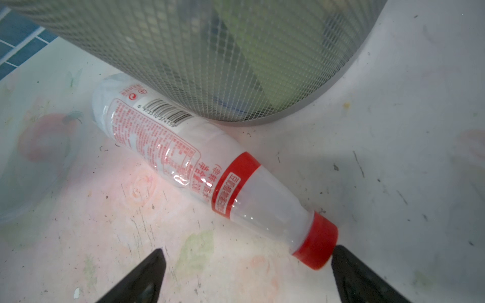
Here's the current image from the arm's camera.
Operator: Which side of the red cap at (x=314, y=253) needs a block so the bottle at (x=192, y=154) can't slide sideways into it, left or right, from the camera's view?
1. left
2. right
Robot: 1. left
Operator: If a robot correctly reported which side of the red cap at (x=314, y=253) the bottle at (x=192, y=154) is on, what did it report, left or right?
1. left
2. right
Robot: 1. left
